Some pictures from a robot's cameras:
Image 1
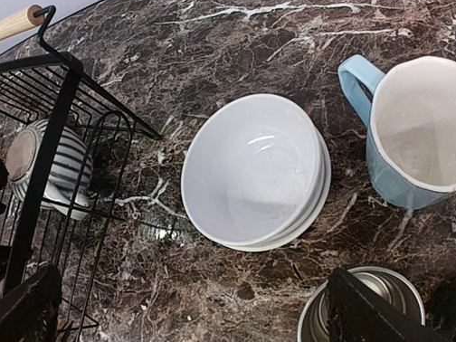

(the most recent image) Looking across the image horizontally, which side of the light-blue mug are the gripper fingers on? Left
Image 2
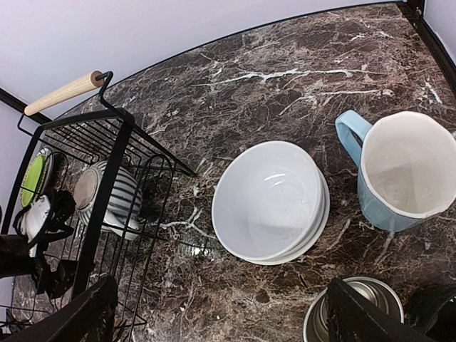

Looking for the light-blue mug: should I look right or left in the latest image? Right
